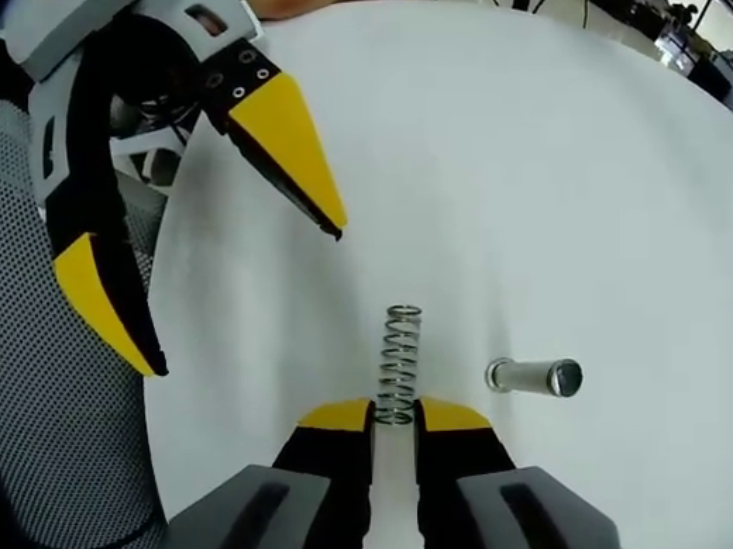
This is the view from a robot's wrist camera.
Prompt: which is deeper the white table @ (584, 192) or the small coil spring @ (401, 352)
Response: The white table.

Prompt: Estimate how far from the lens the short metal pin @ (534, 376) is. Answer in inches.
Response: About 3.1 inches.

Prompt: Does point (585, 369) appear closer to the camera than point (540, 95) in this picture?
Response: Yes.

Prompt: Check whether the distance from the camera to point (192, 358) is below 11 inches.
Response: Yes.

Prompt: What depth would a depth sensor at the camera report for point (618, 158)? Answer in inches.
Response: About 6.1 inches.

